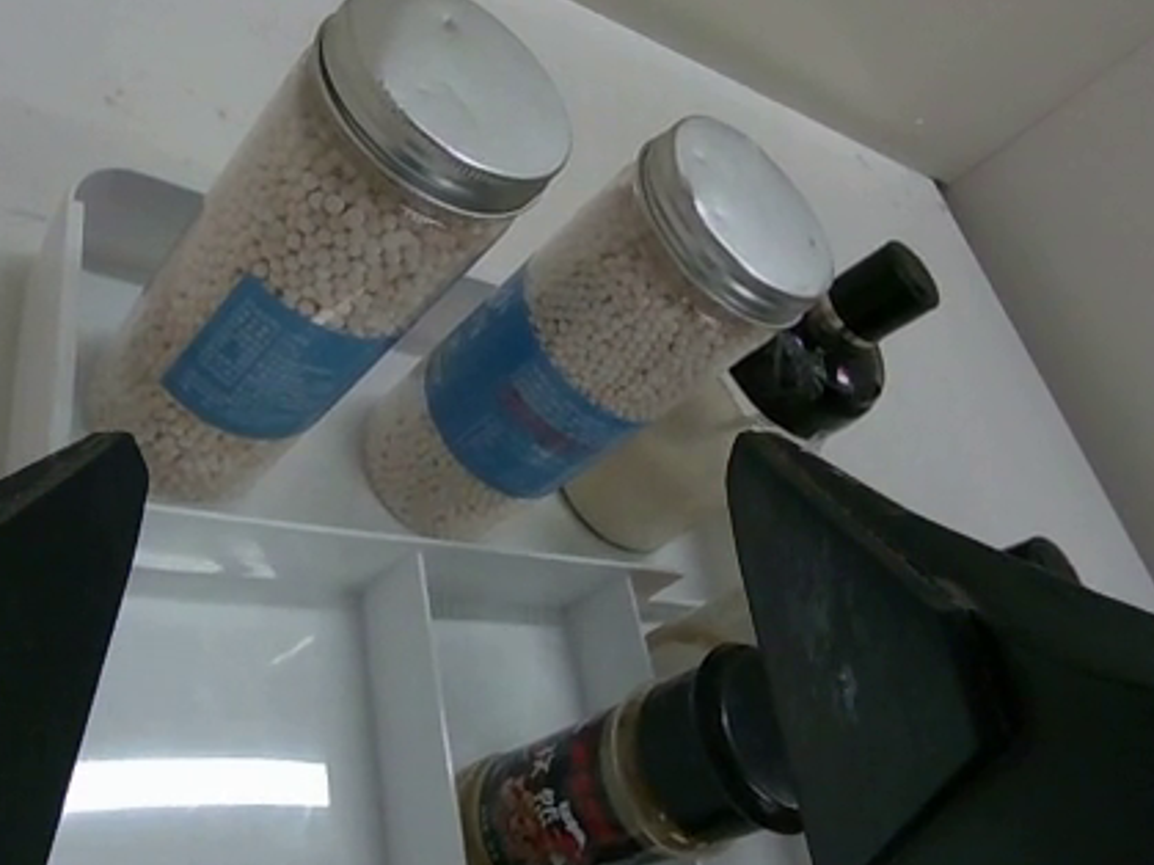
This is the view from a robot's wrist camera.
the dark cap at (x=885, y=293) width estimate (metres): 0.03
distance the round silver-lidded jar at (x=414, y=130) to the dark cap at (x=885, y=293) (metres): 0.18
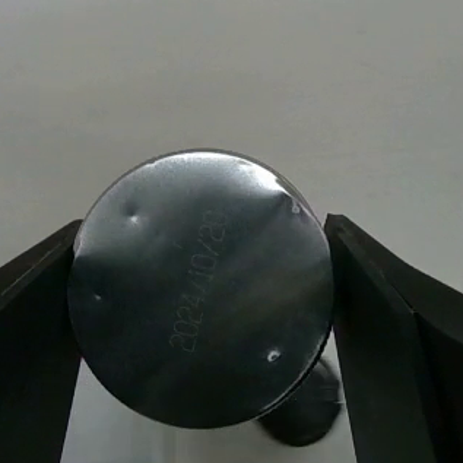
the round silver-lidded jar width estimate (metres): 0.05
